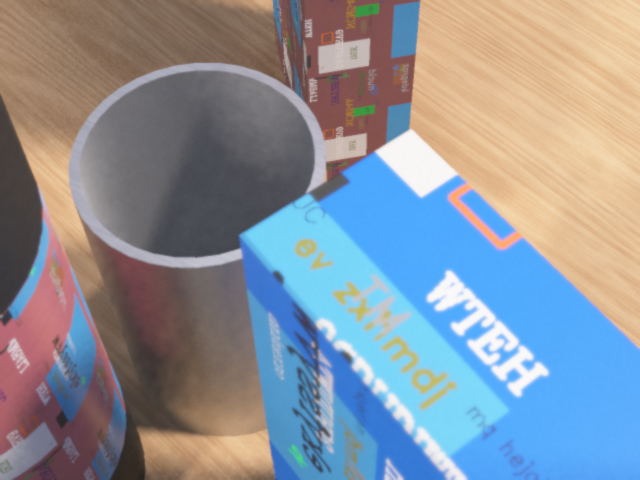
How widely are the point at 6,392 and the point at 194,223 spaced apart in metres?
0.143

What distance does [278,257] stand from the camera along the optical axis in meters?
0.190

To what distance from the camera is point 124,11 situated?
0.484 m

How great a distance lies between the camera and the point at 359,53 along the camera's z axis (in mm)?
366

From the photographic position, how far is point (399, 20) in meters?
0.357

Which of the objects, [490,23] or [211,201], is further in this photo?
[490,23]

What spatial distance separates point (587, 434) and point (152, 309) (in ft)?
0.518

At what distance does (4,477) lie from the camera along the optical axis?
26.9 cm

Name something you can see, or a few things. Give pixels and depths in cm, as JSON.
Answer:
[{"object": "mug", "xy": [191, 199], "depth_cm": 36.4}]

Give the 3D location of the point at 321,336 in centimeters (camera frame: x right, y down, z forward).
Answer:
(0.0, 1.7, 18.4)

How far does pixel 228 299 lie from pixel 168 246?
0.306 feet

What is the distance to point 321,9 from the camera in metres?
0.345

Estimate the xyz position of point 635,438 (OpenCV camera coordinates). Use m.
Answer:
(0.051, 0.032, 0.170)

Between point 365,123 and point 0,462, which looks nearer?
point 0,462

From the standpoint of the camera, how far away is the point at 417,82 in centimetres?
45.8

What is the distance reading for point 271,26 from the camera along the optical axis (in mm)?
477

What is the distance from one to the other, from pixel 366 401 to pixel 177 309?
12.2 centimetres

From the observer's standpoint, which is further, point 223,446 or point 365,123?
point 365,123
